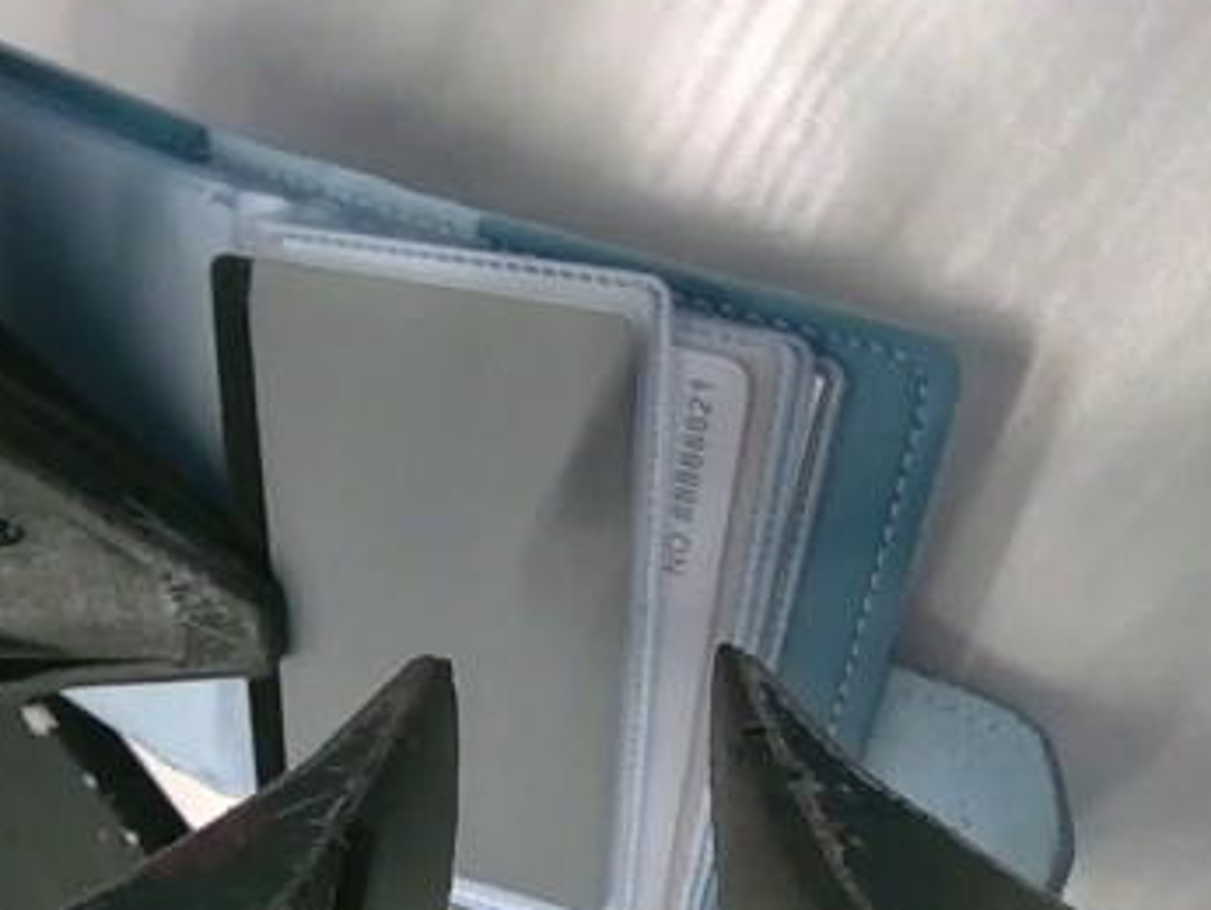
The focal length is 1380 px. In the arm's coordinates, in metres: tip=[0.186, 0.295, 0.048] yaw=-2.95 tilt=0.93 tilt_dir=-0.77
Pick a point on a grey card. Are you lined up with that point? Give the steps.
Grey card: at (446, 425)
Going straight down, the gripper lands at: (676, 650)
Offset right in the image ≈ -0.022 m
Offset up in the image ≈ 0.027 m
Image right, in the arm's axes = (cos(yaw), sin(yaw)) = (cos(-2.95), sin(-2.95)) = (-0.982, -0.190)
Image up, in the arm's axes = (-sin(yaw), cos(yaw)) = (0.190, -0.982)
Move = offset right × image right + offset up × image up = -0.022 × (-0.982, -0.190) + 0.027 × (0.190, -0.982) = (0.027, -0.022) m
Goal = tip + move = (0.186, 0.295) + (0.027, -0.022) = (0.213, 0.273) m
Length of the move = √(0.027² + (-0.022)²) = 0.035 m
Lined up (within 0.02 m)? 0.035 ≥ 0.02, so no
